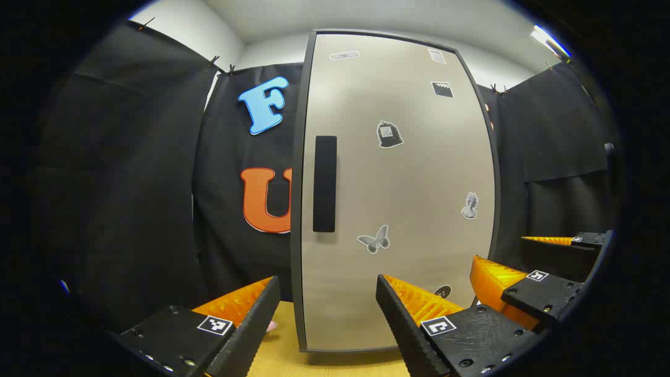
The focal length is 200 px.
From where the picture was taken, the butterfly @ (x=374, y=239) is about 28.5 cm away.
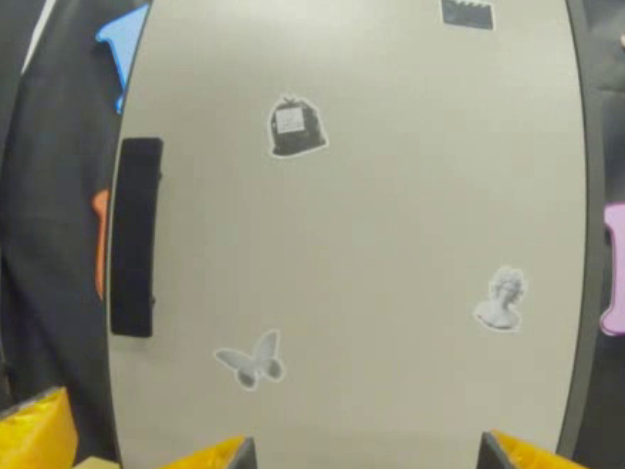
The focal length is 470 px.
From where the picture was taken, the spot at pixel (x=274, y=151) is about 27.8 cm away.
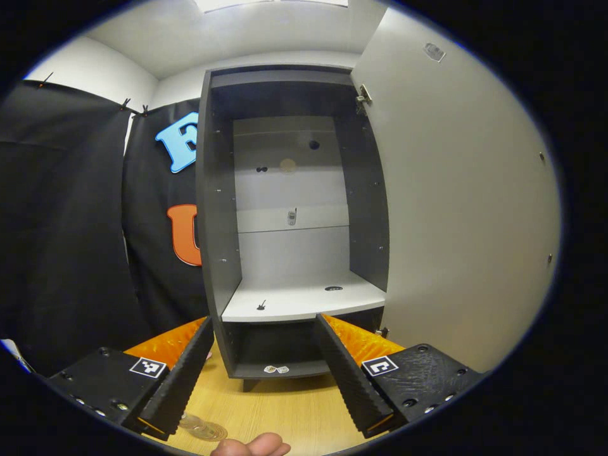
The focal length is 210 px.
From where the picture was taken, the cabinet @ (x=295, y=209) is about 61.9 cm away.
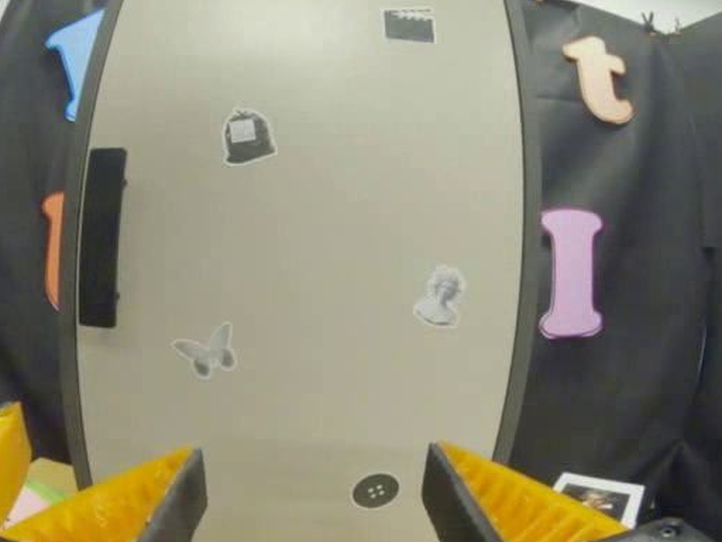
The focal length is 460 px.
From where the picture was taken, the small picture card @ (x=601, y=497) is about 58.1 cm away.
